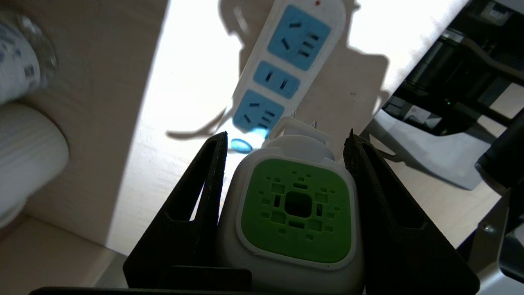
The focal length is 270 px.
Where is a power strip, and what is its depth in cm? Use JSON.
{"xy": [282, 69], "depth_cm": 20.3}
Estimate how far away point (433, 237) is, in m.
0.072
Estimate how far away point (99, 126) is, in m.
0.282
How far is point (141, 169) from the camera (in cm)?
30.6
